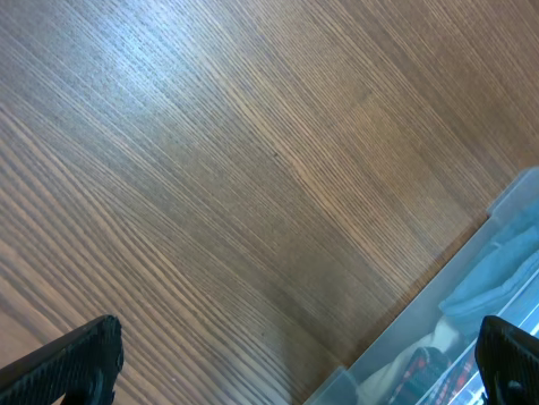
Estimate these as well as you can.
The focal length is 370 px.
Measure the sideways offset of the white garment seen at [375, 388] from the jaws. Right by 6.2 centimetres.
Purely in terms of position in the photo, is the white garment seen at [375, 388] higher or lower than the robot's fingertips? Lower.
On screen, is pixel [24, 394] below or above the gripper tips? Below.
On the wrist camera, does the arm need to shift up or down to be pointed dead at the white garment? Down.
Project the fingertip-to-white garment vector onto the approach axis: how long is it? Roughly 14.0 centimetres.
